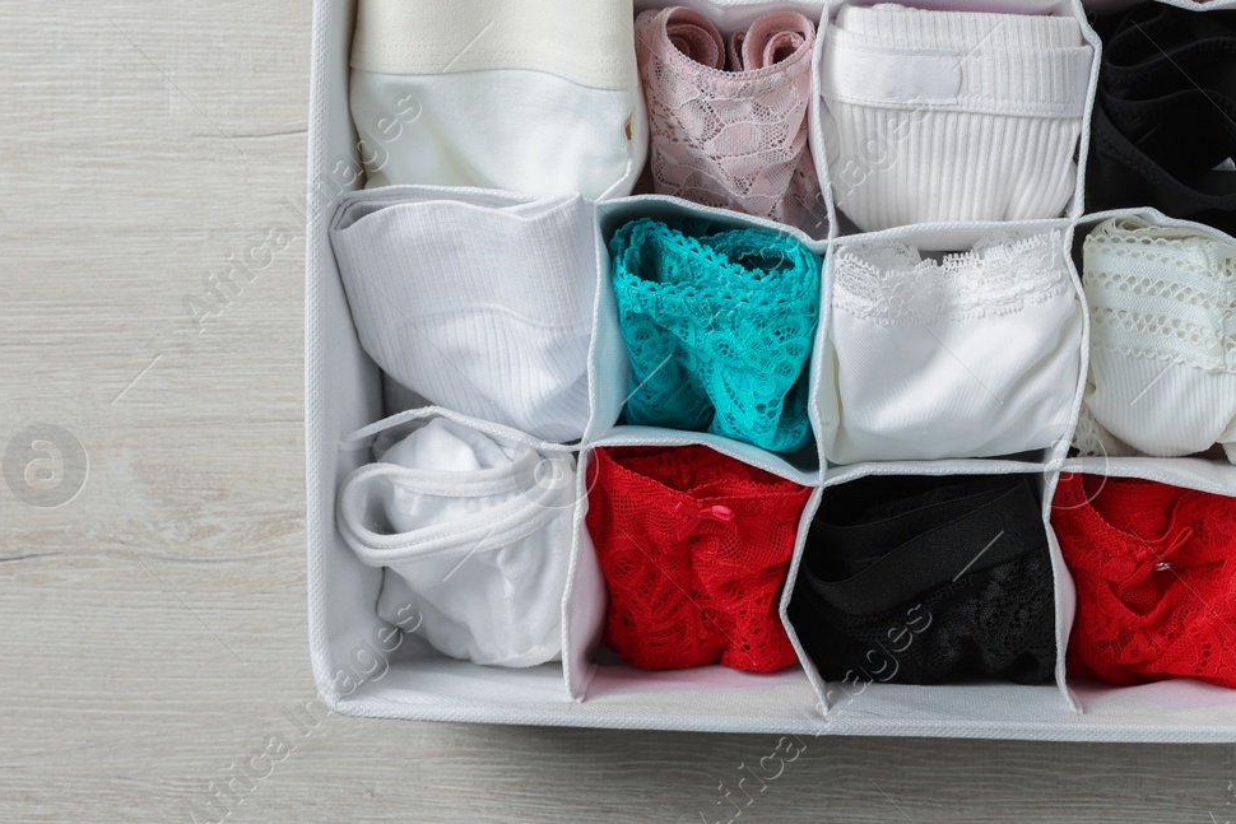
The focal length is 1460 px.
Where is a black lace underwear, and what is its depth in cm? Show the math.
Location: (928, 582)
Opposite edges: (797, 581), (1050, 582)
Size in pixels = sqrt((1050 - 797)^2 + (582 - 581)^2) = 253 px
Actual size ≈ 8.2 cm
Depth = focal length * actual size / size in pixels = 1460 * 8.2 / 253 = 47.3 cm
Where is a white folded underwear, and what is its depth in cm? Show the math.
Location: (495, 77)
Opposite edges: (351, 41), (644, 113)
Size in pixels = sqrt((644 - 351)^2 + (113 - 41)^2) = 302 px
Actual size ≈ 9.4 cm
Depth = focal length * actual size / size in pixels = 1460 * 9.4 / 302 = 45.4 cm
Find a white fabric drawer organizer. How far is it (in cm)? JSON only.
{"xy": [868, 250], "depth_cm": 46.6}
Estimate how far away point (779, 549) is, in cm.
47.2
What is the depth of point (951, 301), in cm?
46.7
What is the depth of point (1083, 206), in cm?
47.3
